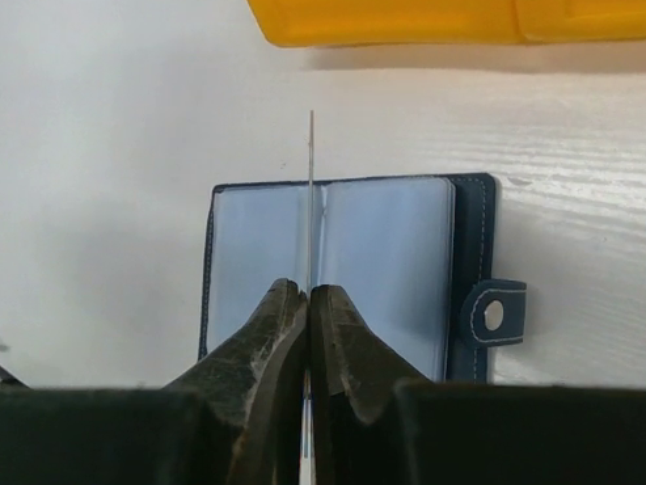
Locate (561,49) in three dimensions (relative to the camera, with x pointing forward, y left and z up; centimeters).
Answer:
(20.9, -8.9, 7.2)

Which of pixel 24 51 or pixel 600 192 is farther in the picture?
pixel 24 51

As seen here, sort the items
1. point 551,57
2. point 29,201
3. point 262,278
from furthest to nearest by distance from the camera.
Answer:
point 29,201 → point 262,278 → point 551,57

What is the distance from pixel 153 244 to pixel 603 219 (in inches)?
9.84

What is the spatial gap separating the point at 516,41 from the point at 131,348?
0.276m

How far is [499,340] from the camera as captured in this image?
0.623 ft

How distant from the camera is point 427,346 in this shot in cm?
22.2

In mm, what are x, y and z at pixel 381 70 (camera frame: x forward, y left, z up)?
(256, -27, 79)

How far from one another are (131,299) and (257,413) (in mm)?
306

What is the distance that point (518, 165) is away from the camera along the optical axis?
21.5 cm

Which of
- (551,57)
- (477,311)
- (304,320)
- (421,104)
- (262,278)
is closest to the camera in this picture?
(304,320)

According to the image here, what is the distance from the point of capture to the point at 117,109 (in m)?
0.381

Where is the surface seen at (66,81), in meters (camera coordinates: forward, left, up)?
(0.426, 0.196, 0.123)

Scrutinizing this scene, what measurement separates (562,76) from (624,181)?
0.046 metres

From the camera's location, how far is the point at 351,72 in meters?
0.266

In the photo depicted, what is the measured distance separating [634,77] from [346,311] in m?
0.145

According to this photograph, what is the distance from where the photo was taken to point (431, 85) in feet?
0.788

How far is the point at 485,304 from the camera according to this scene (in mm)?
184

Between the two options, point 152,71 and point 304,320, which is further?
point 152,71

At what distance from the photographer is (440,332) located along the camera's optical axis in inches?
8.67

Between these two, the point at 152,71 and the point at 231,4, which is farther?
the point at 152,71

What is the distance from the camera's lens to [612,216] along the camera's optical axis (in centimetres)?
19.5

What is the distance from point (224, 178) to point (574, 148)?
0.182m
